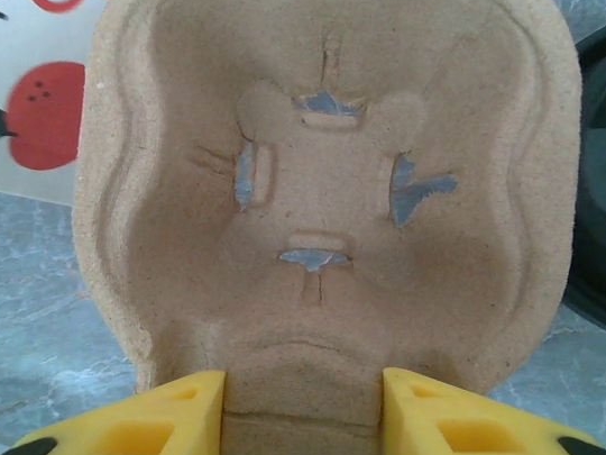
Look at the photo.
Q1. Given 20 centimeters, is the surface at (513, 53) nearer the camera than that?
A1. Yes.

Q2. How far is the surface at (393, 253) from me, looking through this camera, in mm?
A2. 128 millimeters.

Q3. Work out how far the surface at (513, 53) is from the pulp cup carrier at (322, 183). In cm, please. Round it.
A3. 6 centimeters.

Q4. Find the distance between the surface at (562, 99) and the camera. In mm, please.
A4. 91 millimeters.

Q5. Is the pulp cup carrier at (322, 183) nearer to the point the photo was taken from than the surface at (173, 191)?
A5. No.

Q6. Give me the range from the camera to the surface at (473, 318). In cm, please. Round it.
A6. 10 centimeters.

